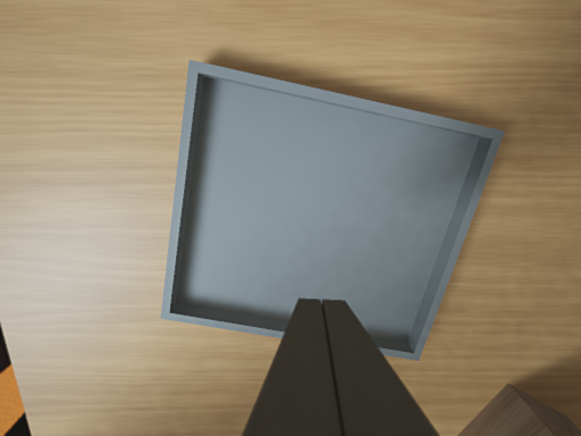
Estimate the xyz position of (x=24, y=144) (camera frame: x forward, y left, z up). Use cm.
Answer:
(14.9, 12.5, 3.4)

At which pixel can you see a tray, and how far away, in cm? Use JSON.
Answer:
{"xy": [317, 207], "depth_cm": 15.8}

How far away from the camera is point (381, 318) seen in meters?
0.18

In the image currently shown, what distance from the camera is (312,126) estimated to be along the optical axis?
0.15m

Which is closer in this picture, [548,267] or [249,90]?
[249,90]

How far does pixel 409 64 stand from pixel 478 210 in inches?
3.18

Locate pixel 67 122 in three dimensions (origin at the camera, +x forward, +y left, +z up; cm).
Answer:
(14.7, 10.3, 4.4)

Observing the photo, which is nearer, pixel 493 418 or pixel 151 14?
pixel 151 14

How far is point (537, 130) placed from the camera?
15.3 cm

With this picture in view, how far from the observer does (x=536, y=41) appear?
142 millimetres

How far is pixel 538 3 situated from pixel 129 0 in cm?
17.5

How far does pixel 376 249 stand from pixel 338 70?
0.09 m

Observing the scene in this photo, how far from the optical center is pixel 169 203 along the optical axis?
159mm

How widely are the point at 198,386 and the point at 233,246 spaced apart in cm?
9.3

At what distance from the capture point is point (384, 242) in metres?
0.16

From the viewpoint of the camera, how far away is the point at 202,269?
16.5 cm

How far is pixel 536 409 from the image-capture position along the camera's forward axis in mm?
180

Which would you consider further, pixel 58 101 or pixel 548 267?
pixel 548 267
